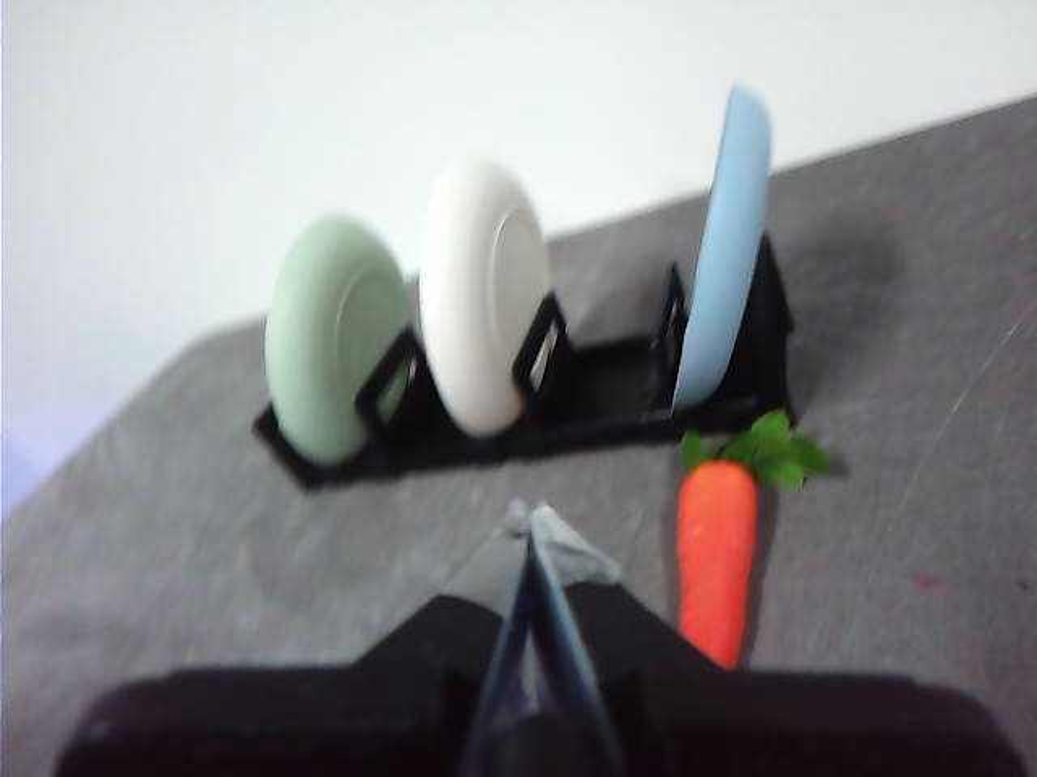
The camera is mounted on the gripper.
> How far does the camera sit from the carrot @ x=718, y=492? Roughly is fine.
About 379 mm.
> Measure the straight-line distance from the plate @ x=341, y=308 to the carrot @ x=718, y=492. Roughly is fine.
About 292 mm.
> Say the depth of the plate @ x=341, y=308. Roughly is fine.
About 517 mm.
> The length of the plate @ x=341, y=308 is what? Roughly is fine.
About 169 mm.
